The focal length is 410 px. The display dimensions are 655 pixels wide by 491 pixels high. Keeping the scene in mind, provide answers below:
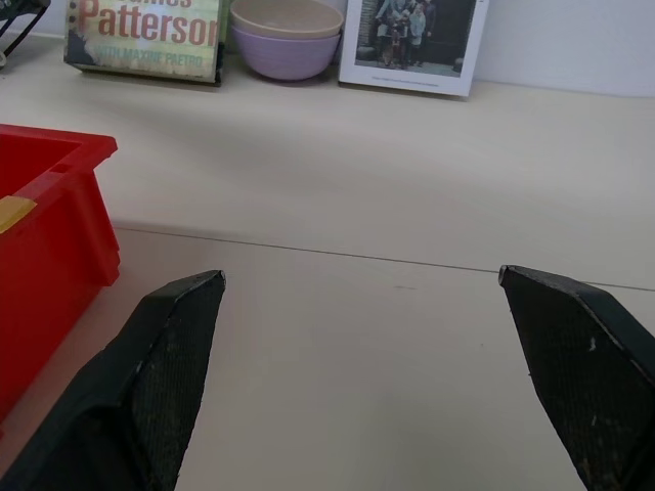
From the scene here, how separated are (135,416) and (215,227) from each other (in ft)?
0.772

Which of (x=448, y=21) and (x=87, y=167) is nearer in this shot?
(x=87, y=167)

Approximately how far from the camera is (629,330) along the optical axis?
6.6cm

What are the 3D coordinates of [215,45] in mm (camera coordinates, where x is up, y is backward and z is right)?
(226, -455, -122)

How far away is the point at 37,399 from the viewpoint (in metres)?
0.181

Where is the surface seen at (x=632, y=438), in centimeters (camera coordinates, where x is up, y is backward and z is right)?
(-2.9, -6.0, 4.7)

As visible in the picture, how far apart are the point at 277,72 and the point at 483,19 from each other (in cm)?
26.2

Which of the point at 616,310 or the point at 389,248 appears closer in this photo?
the point at 616,310

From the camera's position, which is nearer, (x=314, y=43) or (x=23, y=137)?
(x=23, y=137)

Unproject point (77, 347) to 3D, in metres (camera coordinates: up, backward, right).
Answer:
(-0.052, -0.203, -0.125)

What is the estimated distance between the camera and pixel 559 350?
7.8cm

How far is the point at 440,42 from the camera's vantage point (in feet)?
1.649

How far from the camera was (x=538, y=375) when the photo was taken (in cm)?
8.4

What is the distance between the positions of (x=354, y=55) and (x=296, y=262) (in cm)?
35.2

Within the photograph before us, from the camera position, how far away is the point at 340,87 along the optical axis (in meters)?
0.525

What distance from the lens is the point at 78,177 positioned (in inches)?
7.25

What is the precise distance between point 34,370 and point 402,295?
0.641 ft

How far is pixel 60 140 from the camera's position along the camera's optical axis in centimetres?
19.8

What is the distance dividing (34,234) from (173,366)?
14.0 centimetres

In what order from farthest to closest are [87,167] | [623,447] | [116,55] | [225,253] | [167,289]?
[116,55], [225,253], [87,167], [167,289], [623,447]

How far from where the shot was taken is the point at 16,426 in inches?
6.74

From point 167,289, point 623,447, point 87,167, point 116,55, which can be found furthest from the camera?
point 116,55

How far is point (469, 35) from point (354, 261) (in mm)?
391
